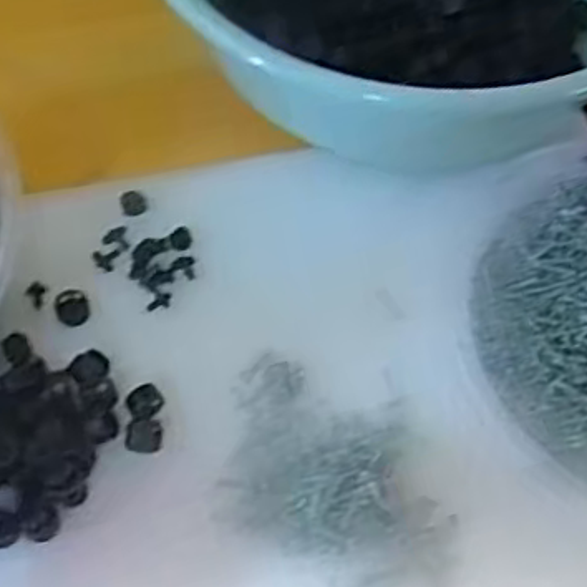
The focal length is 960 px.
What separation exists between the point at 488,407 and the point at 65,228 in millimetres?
244

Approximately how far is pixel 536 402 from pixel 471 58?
207 millimetres

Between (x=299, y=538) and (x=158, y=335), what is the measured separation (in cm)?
12.7

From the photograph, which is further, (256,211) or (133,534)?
(256,211)

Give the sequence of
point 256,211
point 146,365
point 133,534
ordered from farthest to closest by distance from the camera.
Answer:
point 256,211
point 146,365
point 133,534

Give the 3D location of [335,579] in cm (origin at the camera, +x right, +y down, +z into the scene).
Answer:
(1.9, 12.7, 42.6)

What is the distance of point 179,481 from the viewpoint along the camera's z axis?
0.445 meters

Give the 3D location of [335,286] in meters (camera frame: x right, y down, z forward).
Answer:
(0.022, -0.004, 0.512)

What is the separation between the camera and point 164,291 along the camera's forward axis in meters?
0.504

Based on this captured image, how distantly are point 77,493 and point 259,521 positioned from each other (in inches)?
3.32

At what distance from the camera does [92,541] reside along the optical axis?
0.431 meters

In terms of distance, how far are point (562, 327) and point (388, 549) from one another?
0.482 feet

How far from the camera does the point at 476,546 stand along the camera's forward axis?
1.443 feet

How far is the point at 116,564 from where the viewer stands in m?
0.427

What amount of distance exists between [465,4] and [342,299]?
20.1 centimetres

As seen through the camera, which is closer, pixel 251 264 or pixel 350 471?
pixel 350 471

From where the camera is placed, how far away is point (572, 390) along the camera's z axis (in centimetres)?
47.6

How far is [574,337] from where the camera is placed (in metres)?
0.486

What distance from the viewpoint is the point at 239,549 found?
1.412ft

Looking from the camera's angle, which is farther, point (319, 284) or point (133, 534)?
point (319, 284)

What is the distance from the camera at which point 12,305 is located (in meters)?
0.490

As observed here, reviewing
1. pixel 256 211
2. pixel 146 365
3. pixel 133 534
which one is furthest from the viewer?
pixel 256 211

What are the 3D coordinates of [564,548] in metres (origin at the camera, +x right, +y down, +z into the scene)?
(0.125, 0.117, 0.445)
